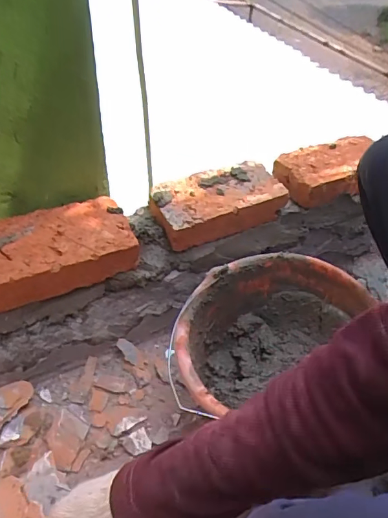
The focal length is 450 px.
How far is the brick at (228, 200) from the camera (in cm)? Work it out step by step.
Opposite edges: (158, 223), (280, 182)
Actual size ≈ 18.8 cm
Size in the image = √((280 - 158)² + (223 - 182)²) = 129 px
Depth = focal length × actual size / size in the image = 450 × 18.8 / 129 = 65.6 cm
